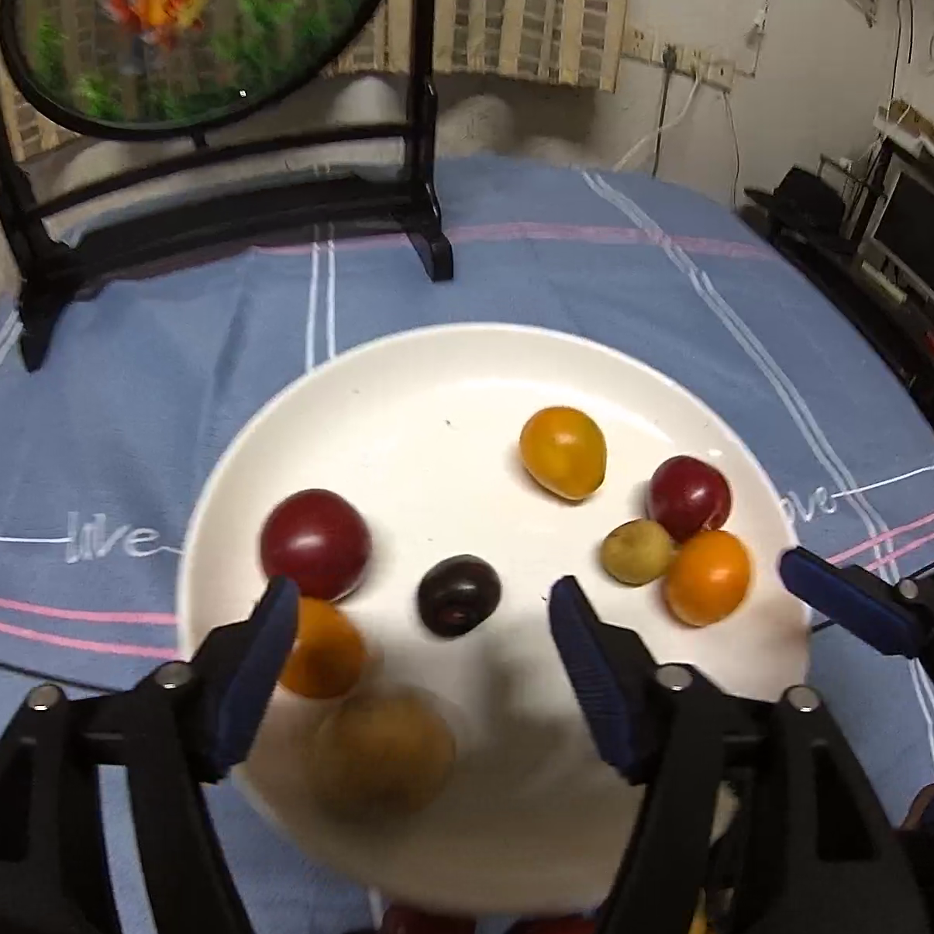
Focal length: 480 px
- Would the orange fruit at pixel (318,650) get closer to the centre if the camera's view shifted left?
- Yes.
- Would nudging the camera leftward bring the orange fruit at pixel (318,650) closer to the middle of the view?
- Yes.
